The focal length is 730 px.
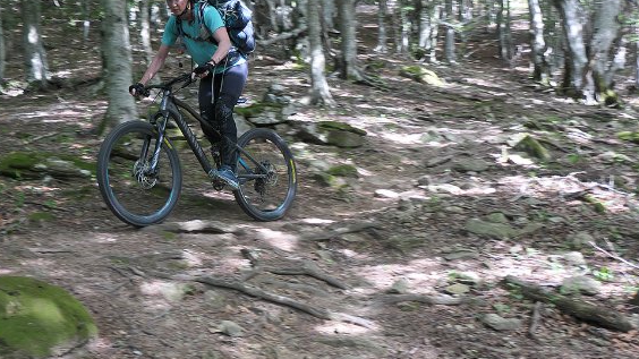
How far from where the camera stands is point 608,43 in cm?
1732

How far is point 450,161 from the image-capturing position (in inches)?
437

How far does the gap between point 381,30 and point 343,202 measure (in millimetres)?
19419

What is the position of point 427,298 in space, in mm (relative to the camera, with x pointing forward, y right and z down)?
(5938, 828, 929)

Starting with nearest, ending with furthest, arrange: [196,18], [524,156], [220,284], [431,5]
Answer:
[220,284] < [196,18] < [524,156] < [431,5]

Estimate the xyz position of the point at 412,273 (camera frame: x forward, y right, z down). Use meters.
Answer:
(6.57, 0.79, 0.82)

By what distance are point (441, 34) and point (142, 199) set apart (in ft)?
116

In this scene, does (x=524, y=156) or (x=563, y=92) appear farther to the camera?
(x=563, y=92)

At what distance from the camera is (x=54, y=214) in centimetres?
716

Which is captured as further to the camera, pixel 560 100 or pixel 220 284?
pixel 560 100

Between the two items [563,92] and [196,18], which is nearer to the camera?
[196,18]

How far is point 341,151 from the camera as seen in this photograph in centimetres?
1117

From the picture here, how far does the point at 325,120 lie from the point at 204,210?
4886mm

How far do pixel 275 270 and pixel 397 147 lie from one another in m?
6.19

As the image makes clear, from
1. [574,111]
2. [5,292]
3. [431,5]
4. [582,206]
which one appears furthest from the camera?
[431,5]

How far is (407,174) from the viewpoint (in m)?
10.5

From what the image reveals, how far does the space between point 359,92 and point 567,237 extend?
31.6 ft

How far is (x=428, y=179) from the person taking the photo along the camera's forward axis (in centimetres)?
1010

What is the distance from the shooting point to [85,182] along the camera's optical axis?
8.03 meters

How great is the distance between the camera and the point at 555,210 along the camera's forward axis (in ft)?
28.2

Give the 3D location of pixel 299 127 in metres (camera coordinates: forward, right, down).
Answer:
(11.33, -0.33, -0.81)

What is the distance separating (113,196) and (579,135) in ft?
30.6

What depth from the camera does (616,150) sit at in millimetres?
12179
